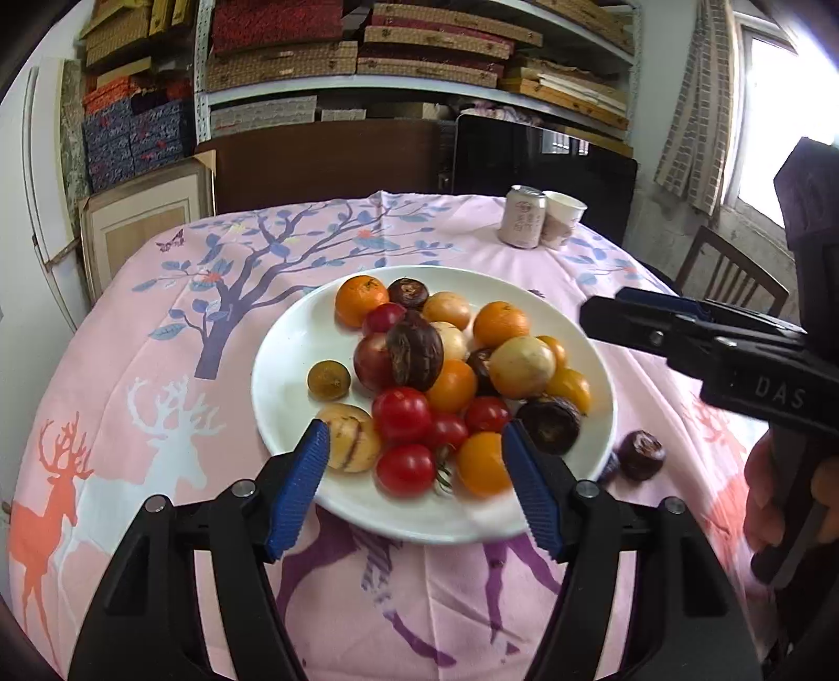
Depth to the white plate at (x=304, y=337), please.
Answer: 10 in
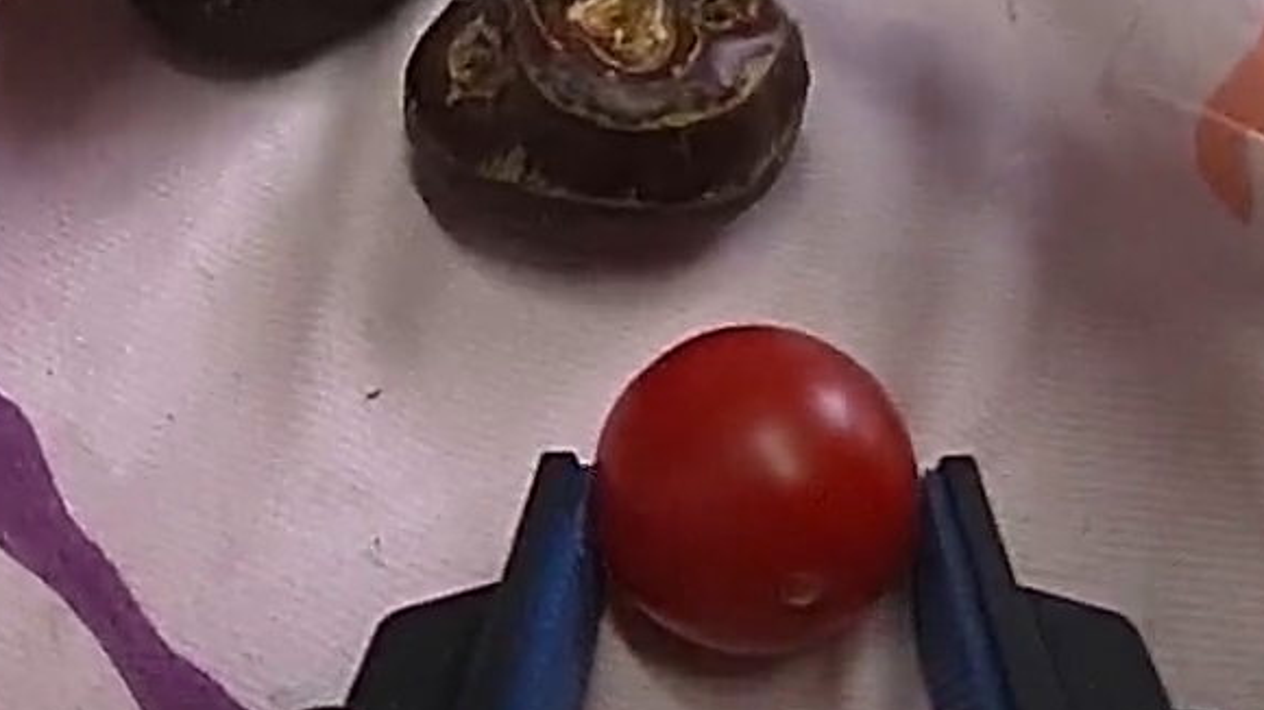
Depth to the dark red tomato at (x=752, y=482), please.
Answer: 4 in
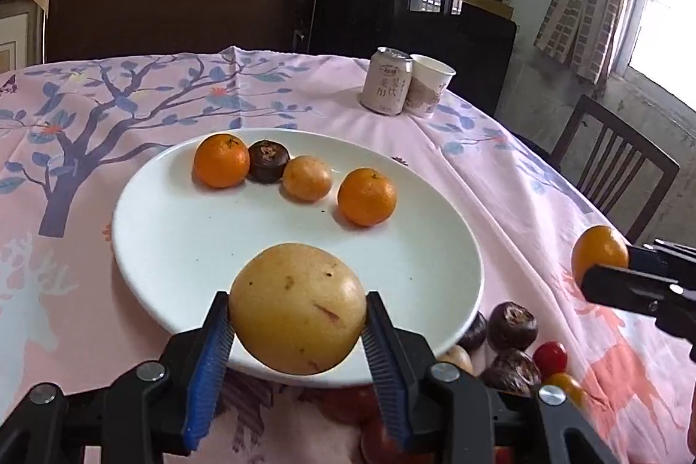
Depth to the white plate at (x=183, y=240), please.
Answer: 10 in
